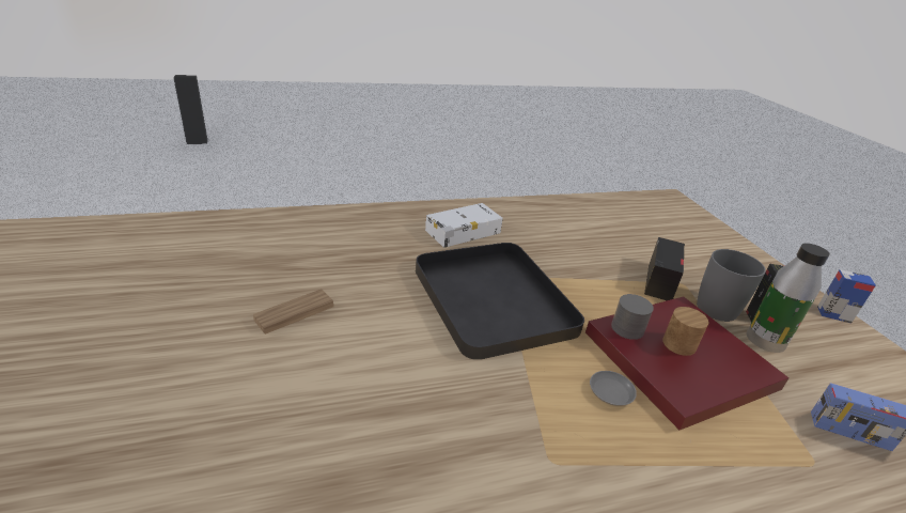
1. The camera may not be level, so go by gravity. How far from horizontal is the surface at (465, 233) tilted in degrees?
89
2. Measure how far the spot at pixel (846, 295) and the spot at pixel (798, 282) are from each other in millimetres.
171
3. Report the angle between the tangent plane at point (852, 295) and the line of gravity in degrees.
0
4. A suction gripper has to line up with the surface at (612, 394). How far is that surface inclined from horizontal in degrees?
1
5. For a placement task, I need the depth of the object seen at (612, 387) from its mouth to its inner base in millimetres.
6
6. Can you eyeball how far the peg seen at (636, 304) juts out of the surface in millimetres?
39
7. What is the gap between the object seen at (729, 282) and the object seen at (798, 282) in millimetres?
15
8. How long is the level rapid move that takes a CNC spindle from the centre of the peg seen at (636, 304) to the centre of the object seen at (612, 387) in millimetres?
99
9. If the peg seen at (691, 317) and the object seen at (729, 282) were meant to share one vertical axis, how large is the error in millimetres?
146
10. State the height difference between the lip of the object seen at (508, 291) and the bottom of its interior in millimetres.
18
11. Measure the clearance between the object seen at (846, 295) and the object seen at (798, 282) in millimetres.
106
